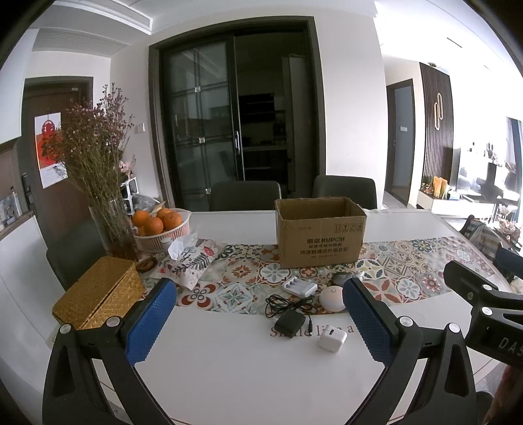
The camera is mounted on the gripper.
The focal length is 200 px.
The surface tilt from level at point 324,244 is 87°.
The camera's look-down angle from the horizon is 24°.
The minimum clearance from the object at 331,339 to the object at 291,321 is 49 millimeters.
